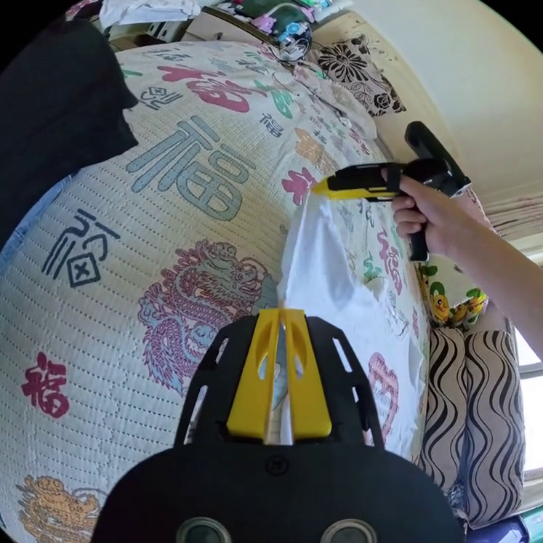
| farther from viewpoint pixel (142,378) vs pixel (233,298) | pixel (233,298) |
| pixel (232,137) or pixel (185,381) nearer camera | pixel (185,381) |
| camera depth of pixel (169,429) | 145 millimetres |
